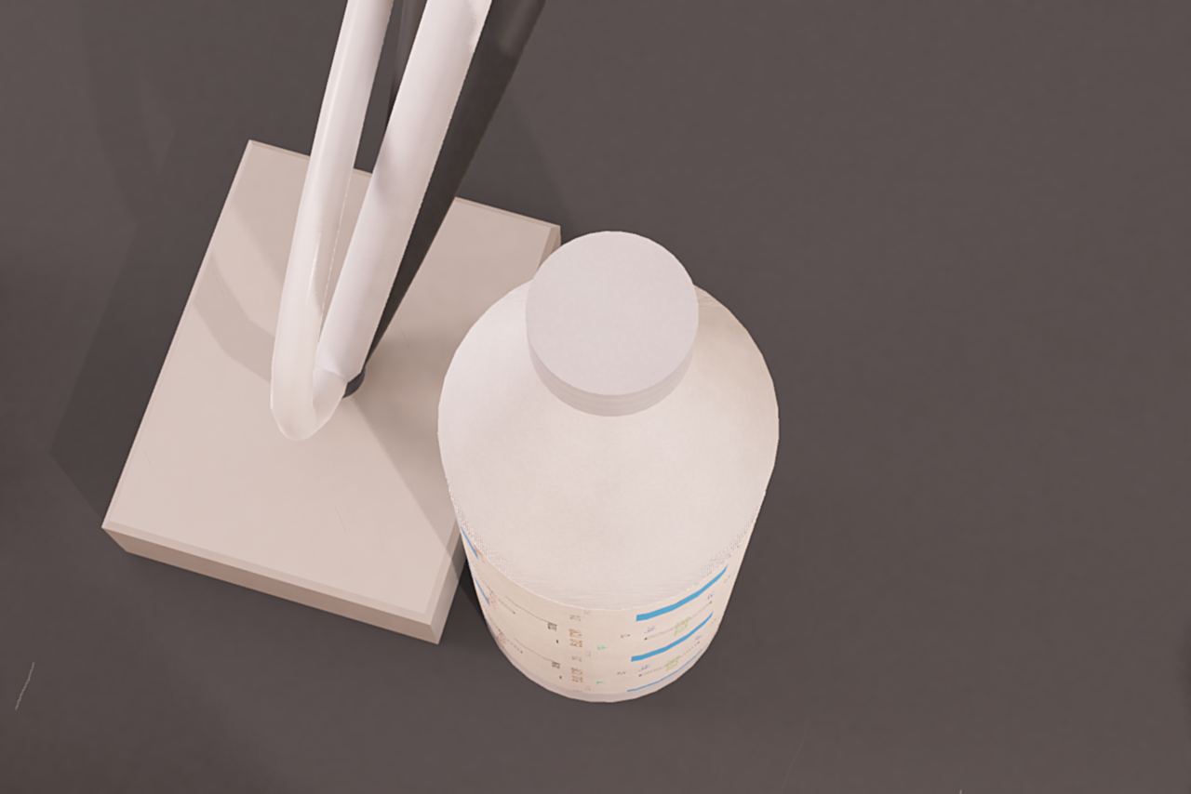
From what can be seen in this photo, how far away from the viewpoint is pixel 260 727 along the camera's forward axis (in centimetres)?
53.9

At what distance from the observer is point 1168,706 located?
1.777ft

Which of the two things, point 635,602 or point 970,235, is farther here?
point 970,235

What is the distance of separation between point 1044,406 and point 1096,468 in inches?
0.90

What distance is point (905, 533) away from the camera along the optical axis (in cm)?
55.6

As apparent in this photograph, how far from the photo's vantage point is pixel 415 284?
542 mm

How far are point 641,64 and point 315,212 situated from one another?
6.81 inches

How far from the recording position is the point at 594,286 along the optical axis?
1.123 ft

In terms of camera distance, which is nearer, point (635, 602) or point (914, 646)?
point (635, 602)

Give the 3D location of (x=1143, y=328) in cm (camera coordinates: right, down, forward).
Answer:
(15.9, -2.0, 57.4)

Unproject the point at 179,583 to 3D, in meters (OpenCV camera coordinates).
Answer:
(-0.116, 0.052, 0.551)

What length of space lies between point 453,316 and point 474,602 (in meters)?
0.080

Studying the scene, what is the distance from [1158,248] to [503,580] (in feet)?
0.840

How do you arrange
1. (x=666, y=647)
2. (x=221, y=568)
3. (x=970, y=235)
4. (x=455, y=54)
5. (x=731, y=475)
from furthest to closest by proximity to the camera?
1. (x=970, y=235)
2. (x=221, y=568)
3. (x=666, y=647)
4. (x=455, y=54)
5. (x=731, y=475)

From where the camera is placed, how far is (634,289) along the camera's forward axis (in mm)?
342

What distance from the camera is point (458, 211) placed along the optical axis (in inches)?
21.59

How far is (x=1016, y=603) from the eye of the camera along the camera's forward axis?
550 millimetres
